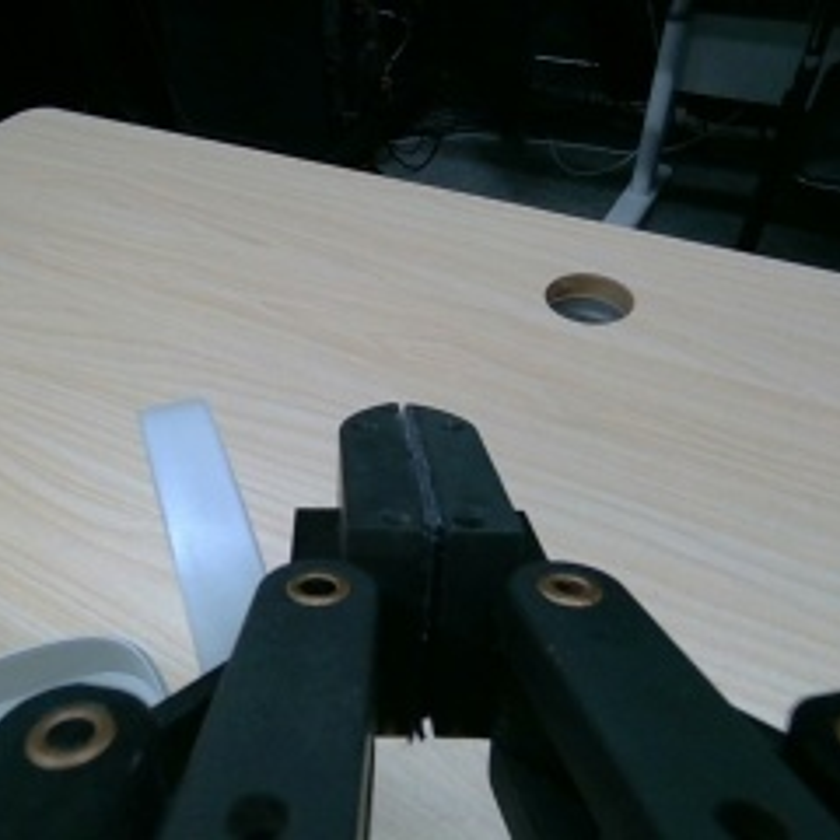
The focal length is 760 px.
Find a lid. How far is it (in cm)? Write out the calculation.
Position in the image: (197, 526)
Endpoints: (169, 541), (247, 521)
Span in the image = √((247 − 169)² + (541 − 521)²) = 81 px
Actual span ≈ 1.1 cm
Depth = focal length × actual span ÷ span in the image = 760 × 1.1 ÷ 81 = 10.3 cm
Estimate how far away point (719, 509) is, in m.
0.324
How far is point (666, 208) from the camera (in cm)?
160.6
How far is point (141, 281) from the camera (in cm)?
47.8
